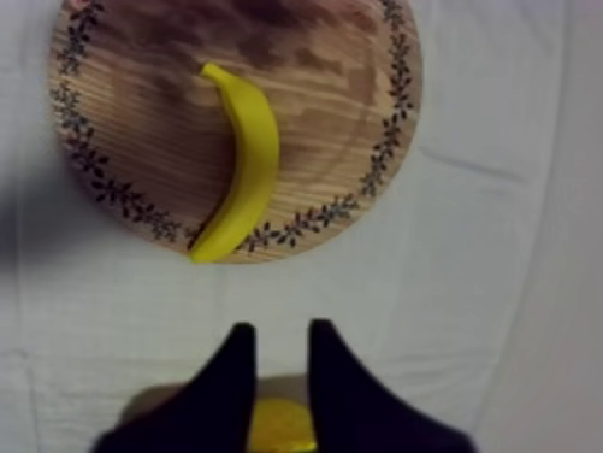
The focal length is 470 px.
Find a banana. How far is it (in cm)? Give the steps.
Pixel: (232, 224)
Opposite edges: (233, 252), (242, 78)
Apparent span = √((242 - 233)² + (252 - 78)²) = 174 px
True span ≈ 12.5 cm
Distance = focal length · true span / apparent span = 470 · 12.5 / 174 = 33.8 cm
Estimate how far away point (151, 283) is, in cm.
35.8
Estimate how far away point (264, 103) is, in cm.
32.5
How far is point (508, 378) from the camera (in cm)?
53.1
